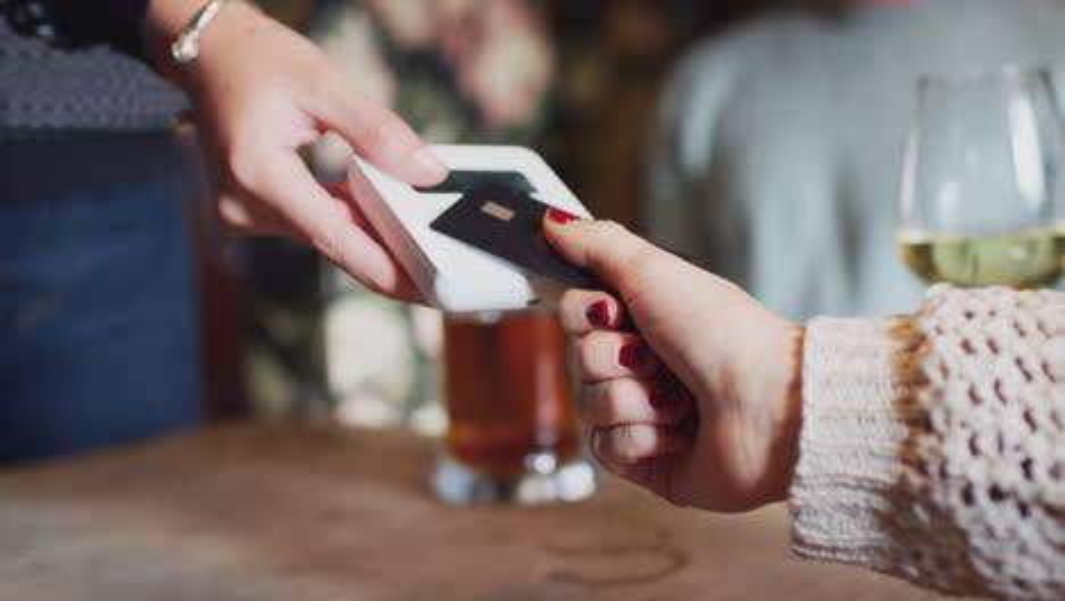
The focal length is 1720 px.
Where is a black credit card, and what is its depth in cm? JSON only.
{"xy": [510, 231], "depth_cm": 64.3}
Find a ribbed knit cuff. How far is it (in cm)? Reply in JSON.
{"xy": [852, 438], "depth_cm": 55.1}
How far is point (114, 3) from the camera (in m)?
0.766
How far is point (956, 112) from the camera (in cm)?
72.6
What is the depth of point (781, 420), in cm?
57.3
